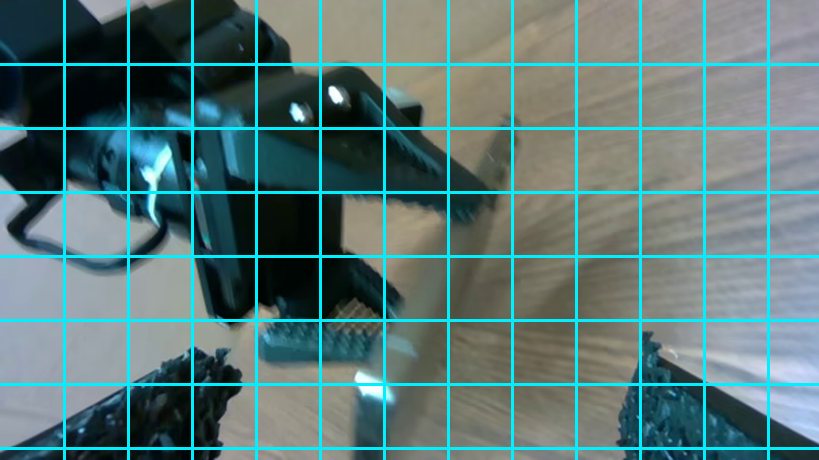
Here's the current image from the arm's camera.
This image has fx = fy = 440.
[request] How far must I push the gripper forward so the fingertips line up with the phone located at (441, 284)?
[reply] 1 inch.
